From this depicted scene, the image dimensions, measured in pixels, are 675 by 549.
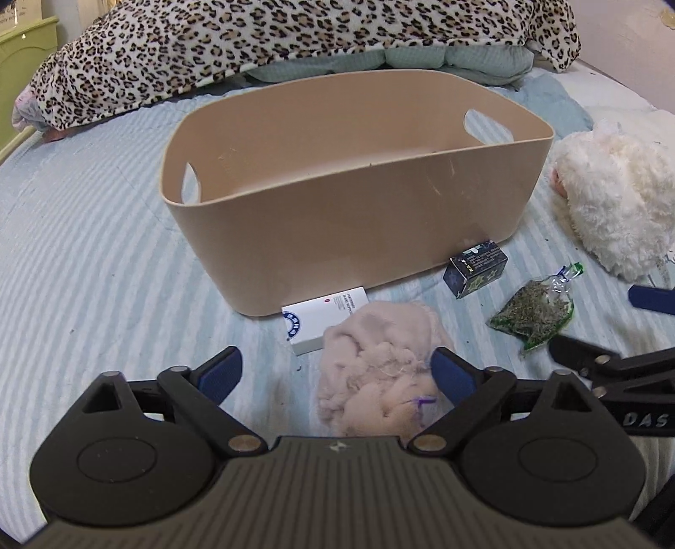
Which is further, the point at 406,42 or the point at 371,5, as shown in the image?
the point at 406,42

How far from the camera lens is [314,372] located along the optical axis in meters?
0.20

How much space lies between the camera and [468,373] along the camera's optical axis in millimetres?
106

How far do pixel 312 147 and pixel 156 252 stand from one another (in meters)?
0.20

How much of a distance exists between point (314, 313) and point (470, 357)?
115mm

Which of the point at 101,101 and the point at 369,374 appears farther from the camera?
the point at 101,101

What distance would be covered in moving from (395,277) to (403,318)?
0.09 metres

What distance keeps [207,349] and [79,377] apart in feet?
0.43

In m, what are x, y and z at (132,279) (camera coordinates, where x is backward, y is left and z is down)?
(-0.255, 0.196, 0.005)

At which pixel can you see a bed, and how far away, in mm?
[93, 262], 269 mm

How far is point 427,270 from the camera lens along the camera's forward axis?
0.25m

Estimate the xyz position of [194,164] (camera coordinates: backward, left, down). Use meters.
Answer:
(-0.255, 0.132, -0.101)

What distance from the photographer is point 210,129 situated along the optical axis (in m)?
0.27

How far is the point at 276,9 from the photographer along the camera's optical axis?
44.1 centimetres

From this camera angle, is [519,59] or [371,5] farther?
[519,59]

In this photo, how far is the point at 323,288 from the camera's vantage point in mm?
218

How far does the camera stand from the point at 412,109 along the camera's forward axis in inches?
13.20

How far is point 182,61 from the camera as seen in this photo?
49.4 centimetres
